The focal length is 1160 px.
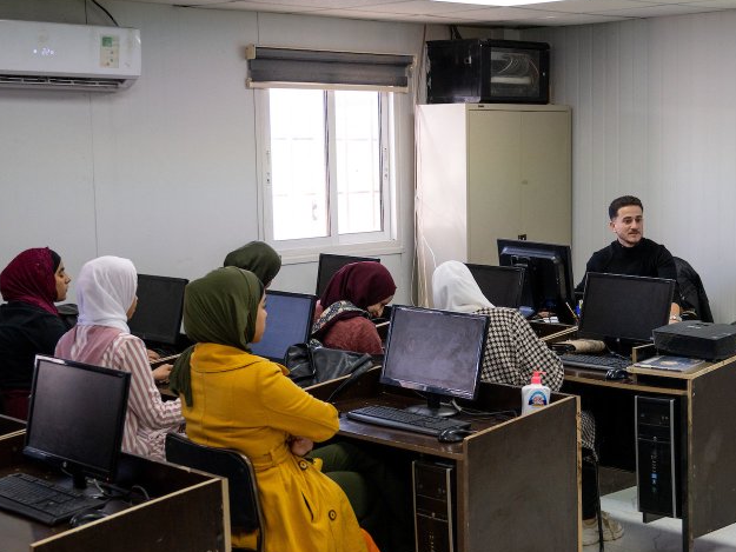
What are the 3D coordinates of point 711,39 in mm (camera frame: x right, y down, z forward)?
(2114, -1458, 6995)

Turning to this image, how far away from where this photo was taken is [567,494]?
4.04 meters

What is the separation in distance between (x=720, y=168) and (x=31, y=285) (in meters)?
4.15

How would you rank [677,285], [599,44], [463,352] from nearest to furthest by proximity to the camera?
[463,352], [677,285], [599,44]

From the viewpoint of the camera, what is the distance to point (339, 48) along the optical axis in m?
7.22

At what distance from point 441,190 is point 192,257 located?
5.75ft

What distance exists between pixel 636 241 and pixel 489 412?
230 cm

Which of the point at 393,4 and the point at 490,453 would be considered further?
the point at 393,4

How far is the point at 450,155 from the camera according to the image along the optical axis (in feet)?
24.5

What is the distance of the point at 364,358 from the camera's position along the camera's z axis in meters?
4.65

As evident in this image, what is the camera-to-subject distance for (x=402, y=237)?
776 centimetres

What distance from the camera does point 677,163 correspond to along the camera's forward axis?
7264 mm

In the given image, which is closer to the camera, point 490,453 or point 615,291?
point 490,453

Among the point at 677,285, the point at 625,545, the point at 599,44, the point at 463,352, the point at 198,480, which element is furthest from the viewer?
the point at 599,44

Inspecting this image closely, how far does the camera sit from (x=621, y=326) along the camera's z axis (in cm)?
515

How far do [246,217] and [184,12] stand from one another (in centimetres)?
122

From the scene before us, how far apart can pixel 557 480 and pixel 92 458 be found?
160 centimetres

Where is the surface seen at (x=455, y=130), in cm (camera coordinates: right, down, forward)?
(56, -94, 743)

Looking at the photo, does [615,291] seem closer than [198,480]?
No

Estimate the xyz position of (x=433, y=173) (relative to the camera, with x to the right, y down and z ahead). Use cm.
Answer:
(44, -67, 760)

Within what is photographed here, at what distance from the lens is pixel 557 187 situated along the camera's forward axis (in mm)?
7867

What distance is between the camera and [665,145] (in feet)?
24.0

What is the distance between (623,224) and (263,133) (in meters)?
2.26
